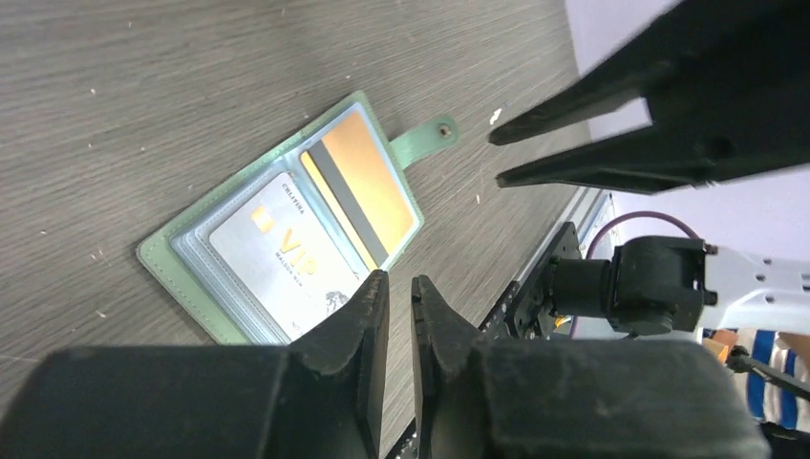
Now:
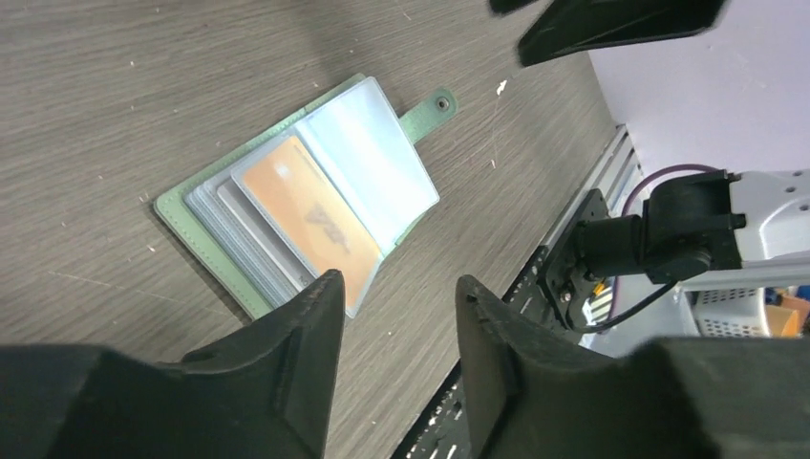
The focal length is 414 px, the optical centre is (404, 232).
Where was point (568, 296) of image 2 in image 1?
[533, 335]
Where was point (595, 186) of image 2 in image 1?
[569, 219]
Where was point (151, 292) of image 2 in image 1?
hidden
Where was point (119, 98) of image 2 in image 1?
[74, 134]
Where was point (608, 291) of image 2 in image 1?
[566, 324]
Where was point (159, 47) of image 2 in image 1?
[128, 71]
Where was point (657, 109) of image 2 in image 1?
hidden
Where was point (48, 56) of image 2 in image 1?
out of view
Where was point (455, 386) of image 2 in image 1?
[416, 434]
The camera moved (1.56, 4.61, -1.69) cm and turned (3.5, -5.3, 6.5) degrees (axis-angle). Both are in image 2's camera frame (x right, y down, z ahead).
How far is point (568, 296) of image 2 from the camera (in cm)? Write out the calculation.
In image 1: (533, 335)
Lens distortion: small
Corrected for the turn = (533, 335) rotated by (-3.5, 5.3, -6.5) degrees = (592, 348)
Parallax in y = 348 − 296 = 52 px
Pixels from centre = 348 − 232 = 116 px
Depth = (focal length × move down − pixels from centre × move ahead) / parallax = (414 × 4.61 − 116 × (-1.69)) / 52 = (1908.54 − (-196.04)) / 52 = 2104.58 / 52 = 40.5 cm
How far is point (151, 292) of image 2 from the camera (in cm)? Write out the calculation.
In image 1: hidden, so can't triangulate
Estimated depth ≈ 17.8 cm
